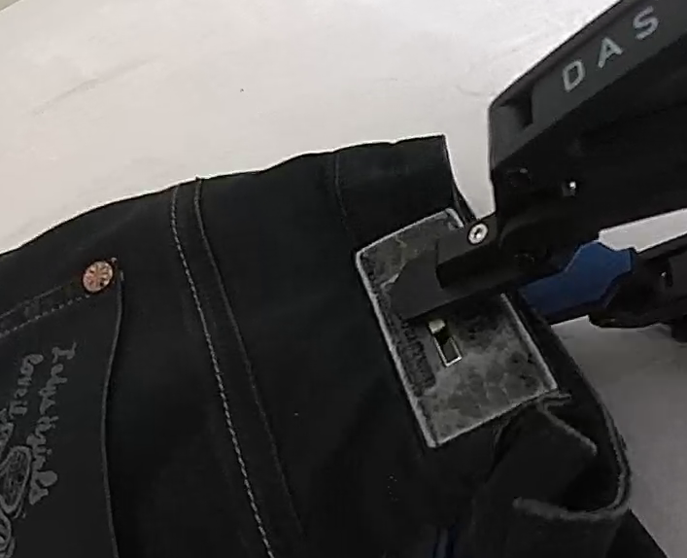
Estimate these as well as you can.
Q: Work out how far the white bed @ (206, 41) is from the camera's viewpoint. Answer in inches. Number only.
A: 18.4
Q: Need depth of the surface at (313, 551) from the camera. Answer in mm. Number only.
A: 134
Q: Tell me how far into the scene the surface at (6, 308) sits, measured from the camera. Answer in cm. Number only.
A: 20.3
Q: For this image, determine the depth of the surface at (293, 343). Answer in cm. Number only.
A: 16.6
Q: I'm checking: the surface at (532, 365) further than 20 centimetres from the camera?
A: No.
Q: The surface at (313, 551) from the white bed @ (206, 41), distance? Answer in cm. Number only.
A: 43.9
